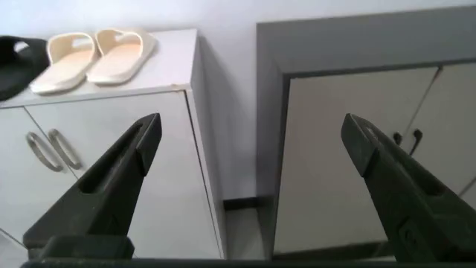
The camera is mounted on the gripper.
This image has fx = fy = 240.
Input: What's the range from the camera to pixel (344, 255)? [cm]
Output: 77.8
